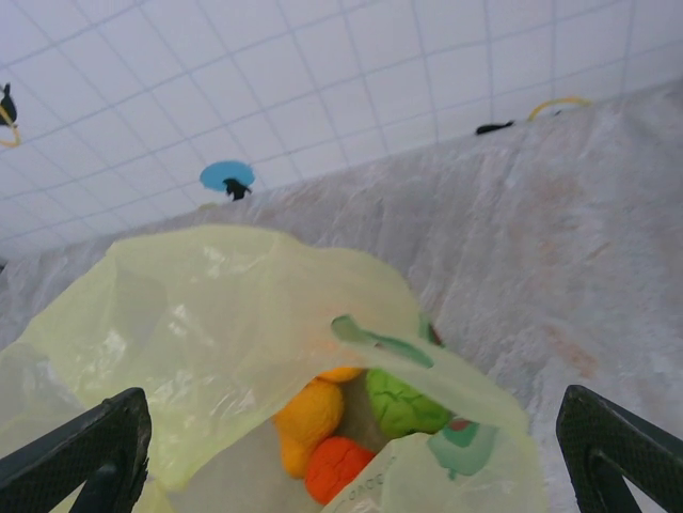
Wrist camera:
How long would a straight line from the fruits at pixel (312, 415) to pixel (603, 71) be? Round it. Reply in plain English.
About 20 inches, straight-line.

From where the camera is, is pixel (433, 259) the more distant one compared to the fruits at pixel (312, 415)? Reply YES or NO.
YES

Tell me if pixel (396, 87) is farther away than pixel (626, 440). Reply YES or NO.
YES

nearer the camera? pixel (603, 71) or pixel (322, 478)
Reply in plain English.
I'd say pixel (322, 478).

